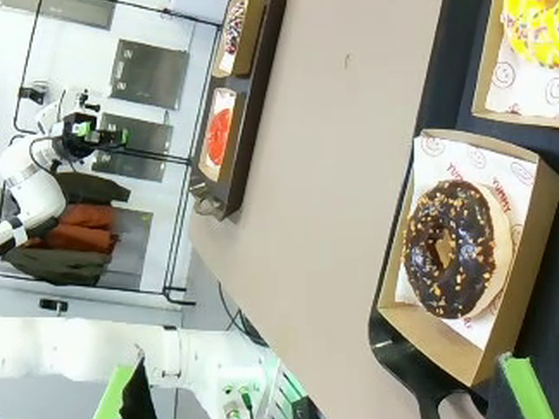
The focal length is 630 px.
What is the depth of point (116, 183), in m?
4.199
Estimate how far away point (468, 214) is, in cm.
38.9
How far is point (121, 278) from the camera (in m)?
4.461
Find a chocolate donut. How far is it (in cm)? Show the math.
Position in the image: (456, 252)
Edge pixels: (457, 181), (457, 318)
Span in the image = 318 - 181 = 137 px
Real span ~ 8.9 cm
Depth = focal length * real span / span in the image = 630 * 8.9 / 137 = 40.9 cm
